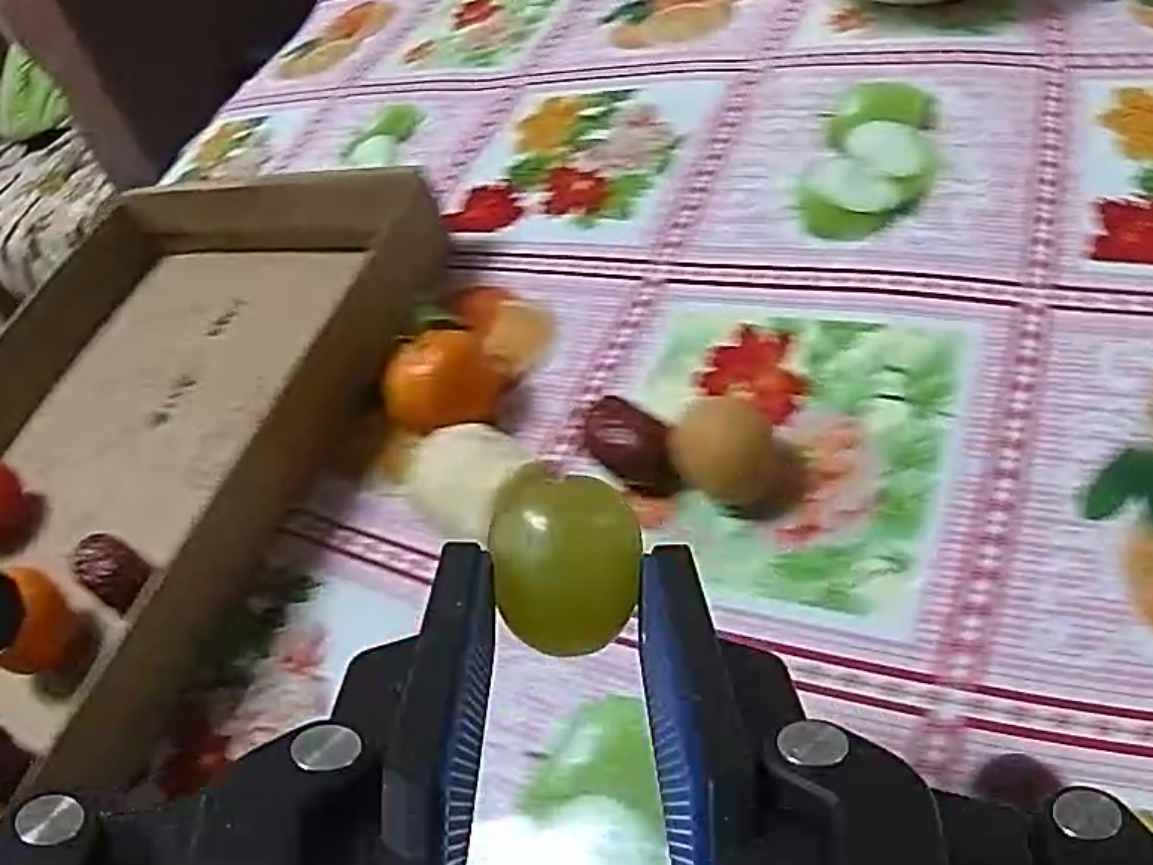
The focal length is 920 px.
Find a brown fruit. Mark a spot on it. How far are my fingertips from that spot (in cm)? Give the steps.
Where the fingertips would meet: pixel (565, 587), depth ~ 12.9 cm
Brown fruit: pixel (621, 436), depth ~ 23.7 cm
Forward = object depth - fingertip depth = 23.7 - 12.9 = 10.8 cm
Right of the fingertips ~ 1.5 cm
Down from the fingertips ~ -1.0 cm
Straight-line distance = sqrt(forward**2 + right**2 + down**2) = sqrt(10.8**2 + 1.5**2 + (-1.0)**2) = 10.9 cm
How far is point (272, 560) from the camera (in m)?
0.270
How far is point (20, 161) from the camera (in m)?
2.203
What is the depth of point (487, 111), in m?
0.426
